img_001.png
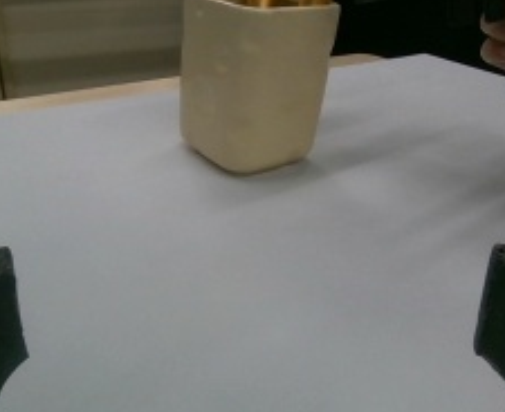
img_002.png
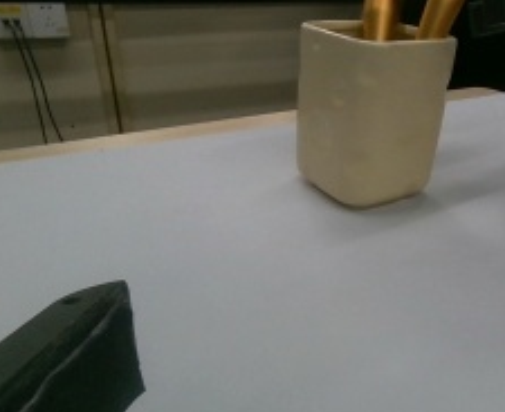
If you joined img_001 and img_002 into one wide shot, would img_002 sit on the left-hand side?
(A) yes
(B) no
A
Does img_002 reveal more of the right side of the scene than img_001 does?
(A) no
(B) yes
A
